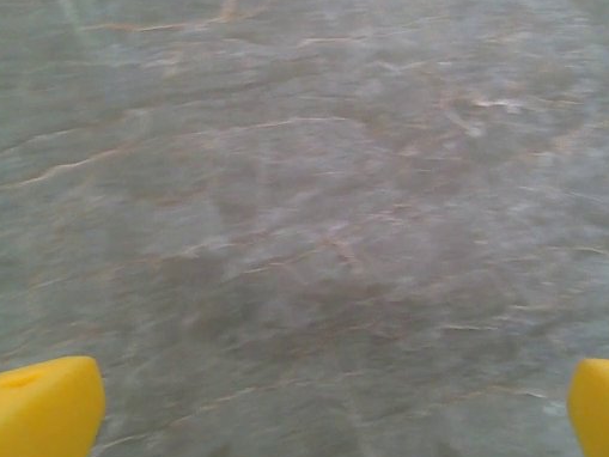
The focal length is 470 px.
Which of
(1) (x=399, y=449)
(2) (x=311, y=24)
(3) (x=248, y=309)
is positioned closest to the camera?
(1) (x=399, y=449)

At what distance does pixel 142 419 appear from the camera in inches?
6.22

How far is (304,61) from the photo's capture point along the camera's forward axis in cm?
23.8

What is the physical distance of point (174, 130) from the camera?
219 millimetres

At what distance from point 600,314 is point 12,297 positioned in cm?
21.7

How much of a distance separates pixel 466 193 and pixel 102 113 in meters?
0.17

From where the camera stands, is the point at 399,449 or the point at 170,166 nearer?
the point at 399,449

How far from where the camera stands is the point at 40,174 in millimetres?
211

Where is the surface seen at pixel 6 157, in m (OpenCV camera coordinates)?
(-0.134, -0.032, 0.217)

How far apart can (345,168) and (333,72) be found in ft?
0.20

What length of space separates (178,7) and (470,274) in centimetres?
21.7

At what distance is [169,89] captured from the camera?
0.23m

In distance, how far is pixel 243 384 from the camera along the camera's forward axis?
16.1cm

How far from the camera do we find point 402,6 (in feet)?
0.84

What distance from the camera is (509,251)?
179 millimetres

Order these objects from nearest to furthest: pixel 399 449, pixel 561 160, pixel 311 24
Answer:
1. pixel 399 449
2. pixel 561 160
3. pixel 311 24

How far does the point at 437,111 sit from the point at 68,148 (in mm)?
171

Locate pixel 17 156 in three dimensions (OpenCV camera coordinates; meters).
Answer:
(-0.129, -0.033, 0.217)

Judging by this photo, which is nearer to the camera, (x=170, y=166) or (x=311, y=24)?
(x=170, y=166)

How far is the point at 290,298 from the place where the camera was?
175 mm

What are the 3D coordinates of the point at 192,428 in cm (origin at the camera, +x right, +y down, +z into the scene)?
(-3.6, 6.4, 15.5)

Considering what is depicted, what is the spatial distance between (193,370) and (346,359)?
0.172ft

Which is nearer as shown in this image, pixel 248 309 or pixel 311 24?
pixel 248 309
